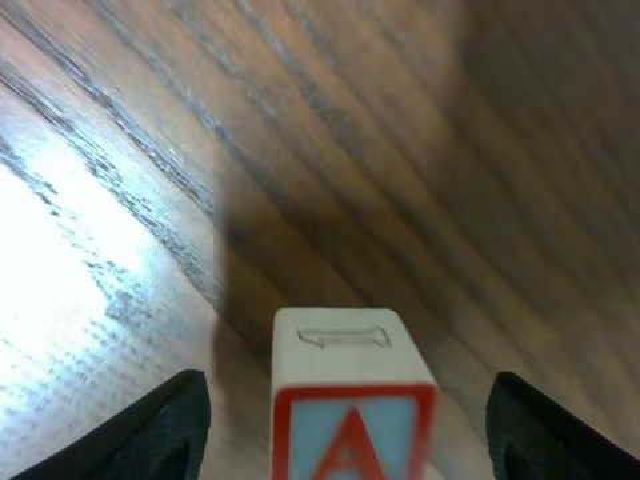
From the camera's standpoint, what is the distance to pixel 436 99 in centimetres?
9.2

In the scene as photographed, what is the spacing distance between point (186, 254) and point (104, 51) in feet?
0.140

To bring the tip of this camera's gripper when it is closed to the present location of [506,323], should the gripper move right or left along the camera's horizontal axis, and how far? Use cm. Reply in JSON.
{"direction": "right", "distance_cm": 4.4}

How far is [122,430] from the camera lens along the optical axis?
68 millimetres

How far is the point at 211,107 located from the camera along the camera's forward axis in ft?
0.291

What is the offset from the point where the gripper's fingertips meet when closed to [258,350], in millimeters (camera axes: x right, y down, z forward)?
(-19, -7, 10)

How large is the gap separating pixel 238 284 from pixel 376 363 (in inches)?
1.47

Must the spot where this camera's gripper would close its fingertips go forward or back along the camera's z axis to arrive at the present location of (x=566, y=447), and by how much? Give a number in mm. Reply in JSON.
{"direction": "back", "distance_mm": 34}

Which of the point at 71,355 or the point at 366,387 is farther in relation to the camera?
the point at 71,355

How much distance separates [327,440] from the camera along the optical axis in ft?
0.250

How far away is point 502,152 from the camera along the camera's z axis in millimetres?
97

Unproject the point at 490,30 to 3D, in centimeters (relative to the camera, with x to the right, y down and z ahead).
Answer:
(3.6, -4.4, 8.9)

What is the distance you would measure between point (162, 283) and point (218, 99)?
0.042 m

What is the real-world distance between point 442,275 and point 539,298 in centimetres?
2.8

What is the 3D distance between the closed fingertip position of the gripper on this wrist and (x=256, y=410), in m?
0.027

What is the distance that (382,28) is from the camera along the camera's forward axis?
0.087 m

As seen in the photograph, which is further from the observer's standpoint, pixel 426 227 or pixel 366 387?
pixel 426 227

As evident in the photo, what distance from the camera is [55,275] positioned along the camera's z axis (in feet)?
0.314

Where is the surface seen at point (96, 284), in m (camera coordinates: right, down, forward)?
(-0.049, 0.010, 0.097)

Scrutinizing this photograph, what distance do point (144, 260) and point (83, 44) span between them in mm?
44

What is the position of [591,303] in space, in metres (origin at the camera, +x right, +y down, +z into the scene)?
(0.073, 0.017, 0.111)

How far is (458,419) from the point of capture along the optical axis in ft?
0.387

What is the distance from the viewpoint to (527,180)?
100 mm

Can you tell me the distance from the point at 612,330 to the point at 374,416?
8.1cm

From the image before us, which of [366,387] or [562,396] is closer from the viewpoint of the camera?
[366,387]
